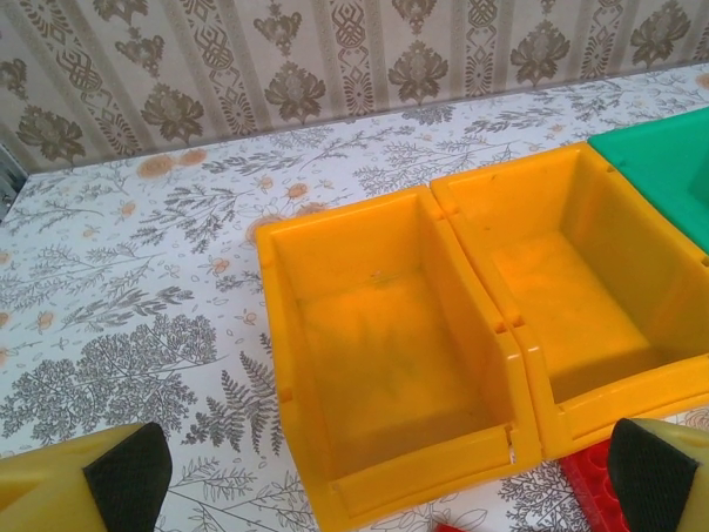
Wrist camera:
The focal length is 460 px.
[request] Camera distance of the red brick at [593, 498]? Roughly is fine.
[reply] 23 cm or so.
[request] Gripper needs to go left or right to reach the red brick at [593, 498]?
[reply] My answer: right.
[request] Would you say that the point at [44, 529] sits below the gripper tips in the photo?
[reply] Yes.
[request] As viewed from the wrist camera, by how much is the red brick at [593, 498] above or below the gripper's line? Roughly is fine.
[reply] Move 13 cm down.
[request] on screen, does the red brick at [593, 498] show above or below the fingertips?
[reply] The red brick at [593, 498] appears below the fingertips in the photo.
